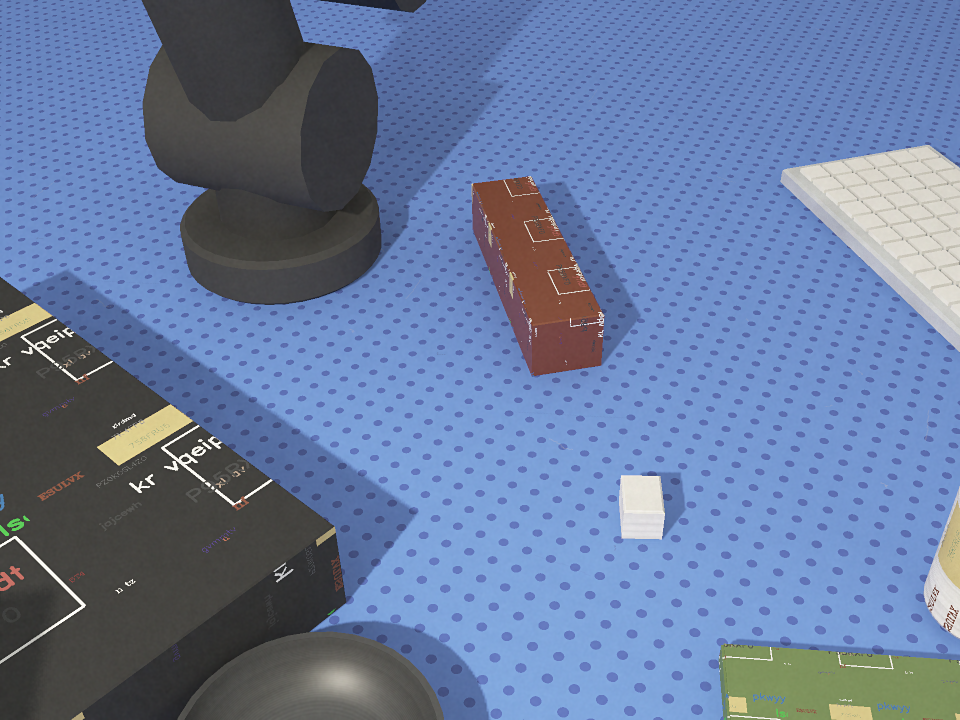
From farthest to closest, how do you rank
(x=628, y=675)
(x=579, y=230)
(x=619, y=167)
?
(x=619, y=167) → (x=579, y=230) → (x=628, y=675)

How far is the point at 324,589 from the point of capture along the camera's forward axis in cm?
51.0

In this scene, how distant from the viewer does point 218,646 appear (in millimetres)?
468

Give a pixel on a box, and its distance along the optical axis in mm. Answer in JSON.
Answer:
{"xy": [536, 277], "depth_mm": 678}

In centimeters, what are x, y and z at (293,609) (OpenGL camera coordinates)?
(-8.6, -11.5, -49.8)

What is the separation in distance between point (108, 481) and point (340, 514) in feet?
0.398

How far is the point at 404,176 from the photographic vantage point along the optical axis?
2.844 feet

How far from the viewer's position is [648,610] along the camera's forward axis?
52.3cm

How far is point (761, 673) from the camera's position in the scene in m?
0.479

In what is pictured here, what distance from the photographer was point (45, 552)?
1.593 feet

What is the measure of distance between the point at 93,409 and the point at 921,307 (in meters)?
0.511

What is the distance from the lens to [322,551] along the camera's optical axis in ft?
1.629

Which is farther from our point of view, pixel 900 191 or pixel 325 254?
pixel 900 191

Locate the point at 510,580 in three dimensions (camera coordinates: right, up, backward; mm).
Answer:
(15, -110, -539)

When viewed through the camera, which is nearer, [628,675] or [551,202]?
[628,675]

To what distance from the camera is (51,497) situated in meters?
0.513

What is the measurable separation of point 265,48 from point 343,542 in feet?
0.958

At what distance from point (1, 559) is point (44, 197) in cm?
44.8
